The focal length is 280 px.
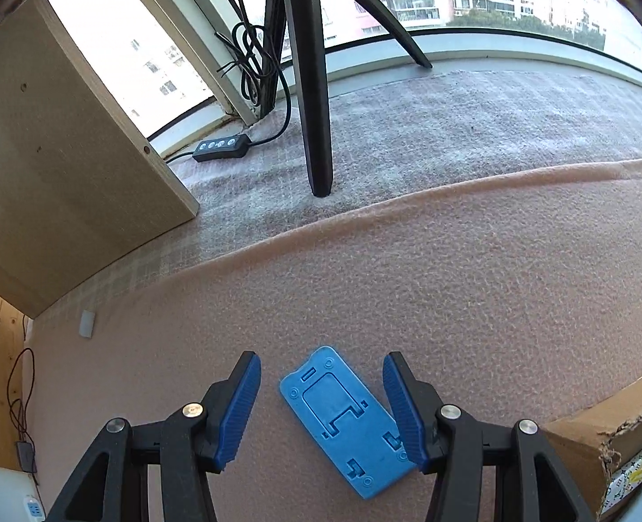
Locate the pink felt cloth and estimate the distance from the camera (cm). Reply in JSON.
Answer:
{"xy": [498, 289], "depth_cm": 12.0}

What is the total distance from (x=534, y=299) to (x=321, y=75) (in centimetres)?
17.1

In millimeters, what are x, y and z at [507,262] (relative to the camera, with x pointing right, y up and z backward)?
(100, 2, -124)

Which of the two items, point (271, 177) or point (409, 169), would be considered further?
point (271, 177)

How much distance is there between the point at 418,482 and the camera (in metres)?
0.093

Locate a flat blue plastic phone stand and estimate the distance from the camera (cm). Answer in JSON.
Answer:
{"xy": [348, 421], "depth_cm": 11.2}

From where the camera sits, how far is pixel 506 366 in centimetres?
10.4

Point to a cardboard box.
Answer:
(605, 437)

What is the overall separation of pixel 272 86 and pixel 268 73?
18 millimetres

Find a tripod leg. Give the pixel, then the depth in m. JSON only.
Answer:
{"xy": [315, 111], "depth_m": 0.149}

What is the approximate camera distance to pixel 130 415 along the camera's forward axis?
158mm

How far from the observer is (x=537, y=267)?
0.382 feet

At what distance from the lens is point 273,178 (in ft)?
0.674

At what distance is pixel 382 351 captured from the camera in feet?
0.418

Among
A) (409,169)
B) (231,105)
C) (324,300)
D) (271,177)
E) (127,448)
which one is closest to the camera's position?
(127,448)

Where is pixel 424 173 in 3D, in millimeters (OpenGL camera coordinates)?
(67, 59, -165)

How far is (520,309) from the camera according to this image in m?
0.112

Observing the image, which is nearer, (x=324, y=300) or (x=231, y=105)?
(x=324, y=300)

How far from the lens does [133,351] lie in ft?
0.596

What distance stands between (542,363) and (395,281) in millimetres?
92

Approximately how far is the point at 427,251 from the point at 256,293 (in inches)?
4.03
